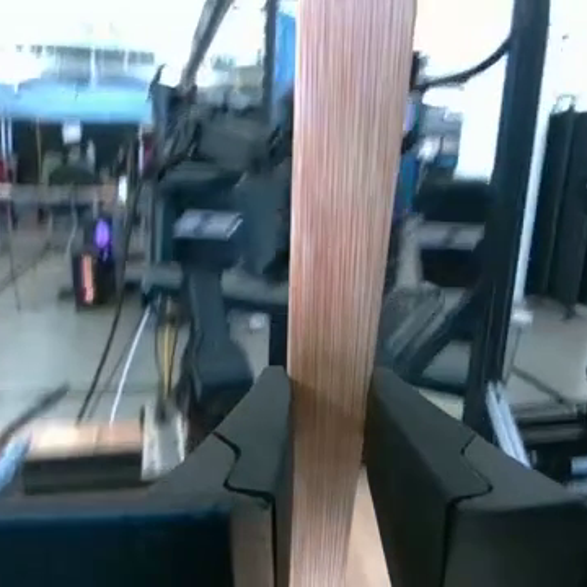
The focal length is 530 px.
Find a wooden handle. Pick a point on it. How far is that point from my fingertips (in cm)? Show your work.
Where the fingertips would meet: pixel (329, 390), depth ≈ 11.0 cm
Wooden handle: pixel (353, 33), depth ≈ 7.6 cm
Forward = object depth − fingertip depth = 7.6 − 11.0 = -3.4 cm
Right of the fingertips ≈ 0.0 cm
Down from the fingertips ≈ -5.7 cm
Distance = √(forward² + right² + down²) = √((-3.4)² + 0.0² + (-5.7)²) = 6.6 cm
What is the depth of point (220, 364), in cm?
60.9
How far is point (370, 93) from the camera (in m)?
0.08
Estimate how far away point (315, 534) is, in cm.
10.6
